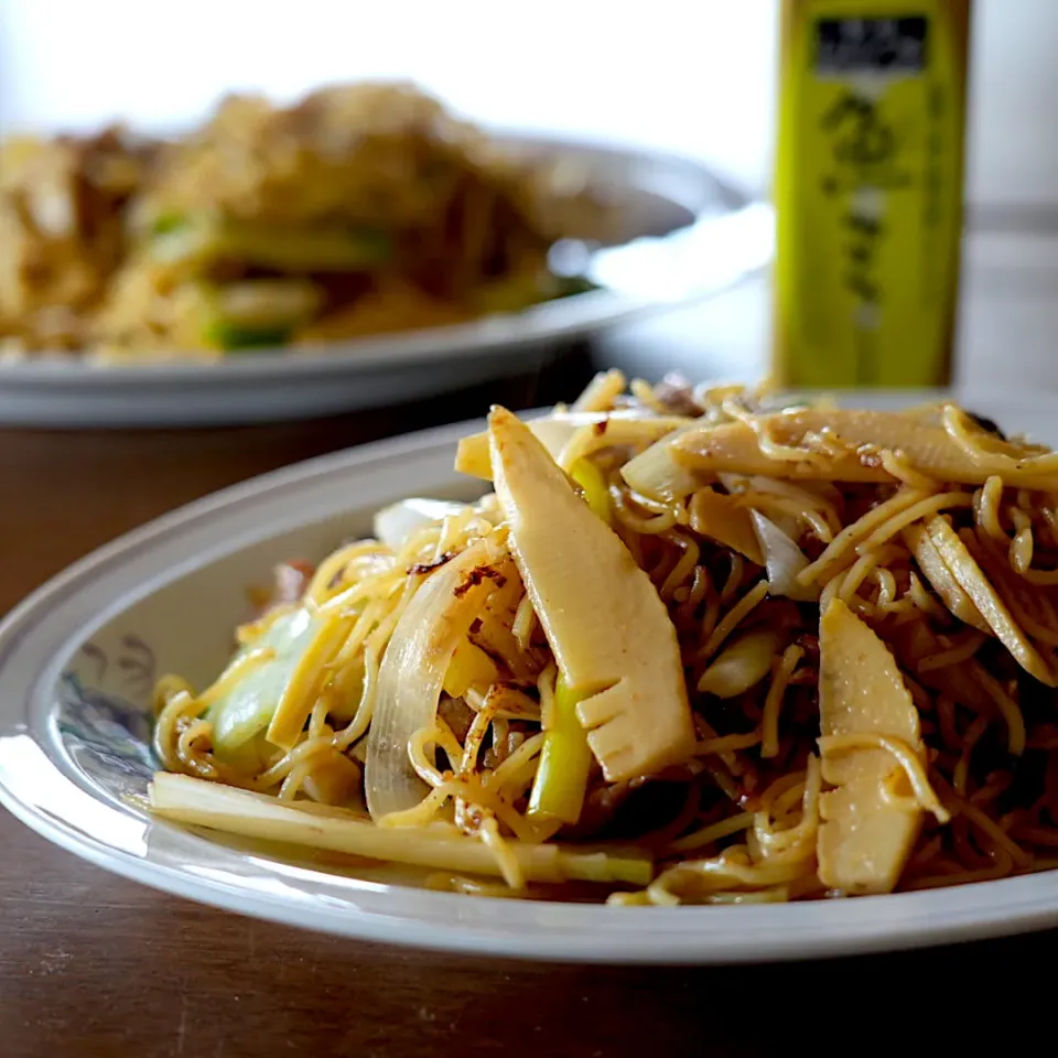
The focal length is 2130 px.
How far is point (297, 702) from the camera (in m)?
0.39
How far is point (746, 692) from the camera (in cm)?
37.5
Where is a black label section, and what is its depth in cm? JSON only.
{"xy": [872, 44], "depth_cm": 58.9}
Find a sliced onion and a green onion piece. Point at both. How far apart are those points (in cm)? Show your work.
Sliced onion: at (423, 671), depth ≈ 37.7 cm
Green onion piece: at (561, 763), depth ≈ 36.2 cm
Offset across the image ≈ 2.8 cm
Depth offset = 37.7 - 36.2 = 1.5 cm
Total distance = √(offset across the image² + depth offset²) = √(2.8² + 1.5²) = 3.2 cm
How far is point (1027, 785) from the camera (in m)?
0.38
